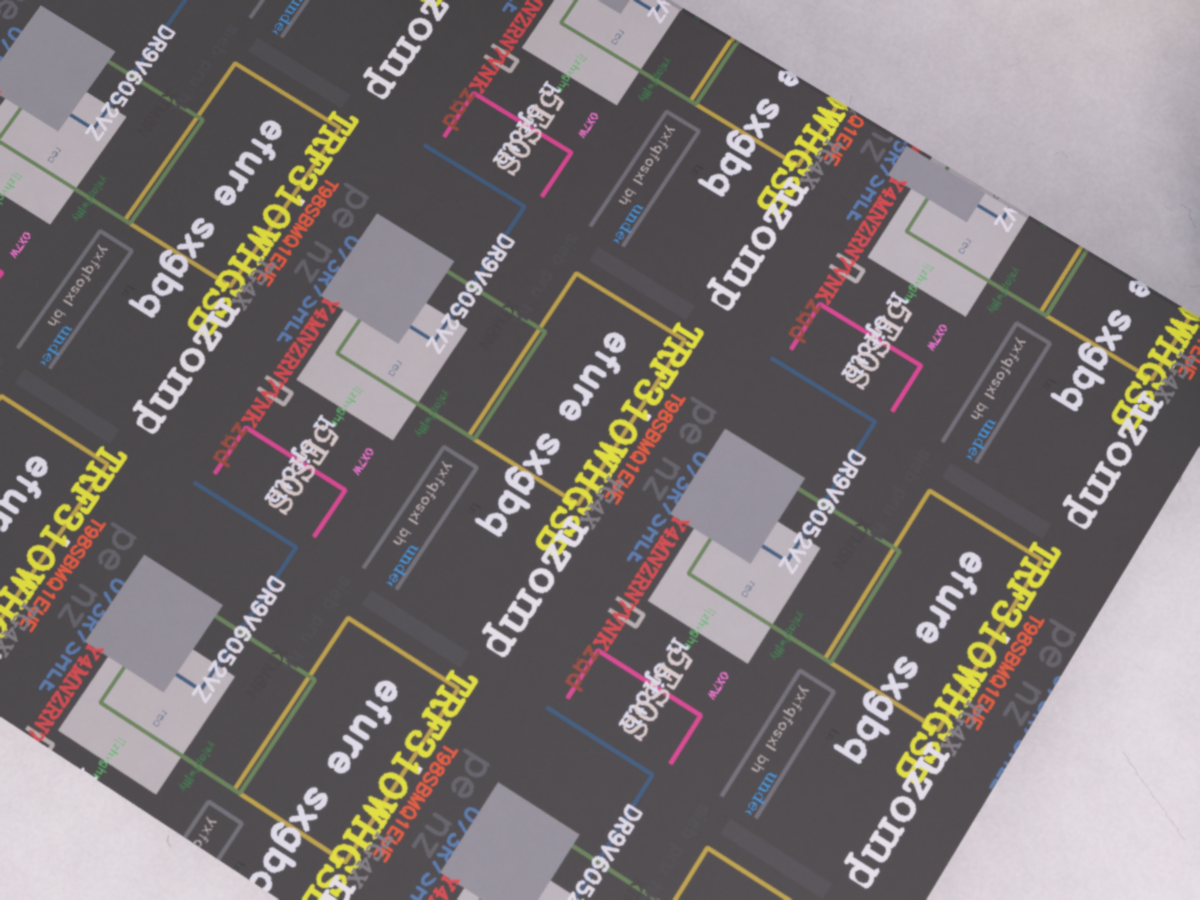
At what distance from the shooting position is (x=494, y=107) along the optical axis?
0.427 m

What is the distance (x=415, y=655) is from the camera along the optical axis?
1.339ft

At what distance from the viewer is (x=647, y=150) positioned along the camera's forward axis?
1.395 feet

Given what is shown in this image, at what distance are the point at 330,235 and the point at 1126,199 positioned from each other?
13.8 centimetres

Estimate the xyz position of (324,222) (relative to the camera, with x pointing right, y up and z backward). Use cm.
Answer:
(-4.5, 3.7, -42.3)

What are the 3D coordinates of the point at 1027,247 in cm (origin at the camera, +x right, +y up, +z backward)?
(6.9, 3.3, -42.2)

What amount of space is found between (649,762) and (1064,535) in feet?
0.245

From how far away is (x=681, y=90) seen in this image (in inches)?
16.82

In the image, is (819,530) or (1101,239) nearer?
(819,530)

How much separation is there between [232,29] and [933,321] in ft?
0.407

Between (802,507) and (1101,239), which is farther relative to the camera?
(1101,239)

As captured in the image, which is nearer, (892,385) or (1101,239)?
(892,385)

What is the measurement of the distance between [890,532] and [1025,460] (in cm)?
2.5

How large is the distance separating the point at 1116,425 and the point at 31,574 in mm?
173

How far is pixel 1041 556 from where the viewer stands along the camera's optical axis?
411 millimetres

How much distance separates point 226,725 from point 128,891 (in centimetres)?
4.2

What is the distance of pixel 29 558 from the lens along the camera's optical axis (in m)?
0.411

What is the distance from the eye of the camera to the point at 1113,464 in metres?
0.414

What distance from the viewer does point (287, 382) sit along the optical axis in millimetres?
417

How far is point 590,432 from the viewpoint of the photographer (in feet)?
1.363

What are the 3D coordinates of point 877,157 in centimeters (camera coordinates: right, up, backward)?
(4.5, 4.8, -42.5)
